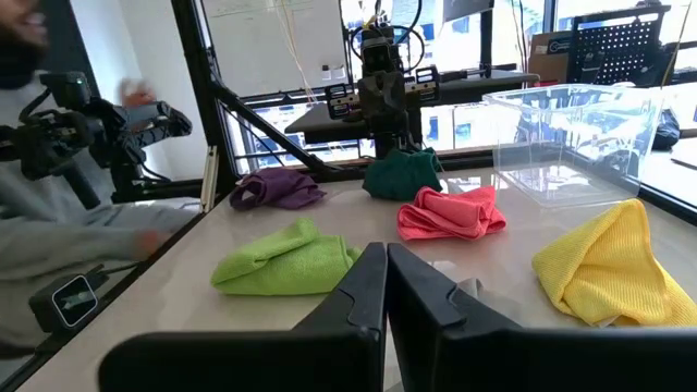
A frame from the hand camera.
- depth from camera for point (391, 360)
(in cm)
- Maybe 29.5 cm.
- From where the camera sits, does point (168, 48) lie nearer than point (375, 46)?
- nope
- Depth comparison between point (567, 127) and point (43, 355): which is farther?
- Point (567, 127), I'd say.
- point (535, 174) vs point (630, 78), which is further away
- I think point (630, 78).
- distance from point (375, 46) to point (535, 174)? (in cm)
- Somewhere around 31.8 cm.
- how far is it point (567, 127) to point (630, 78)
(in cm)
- I get 212.0 cm.
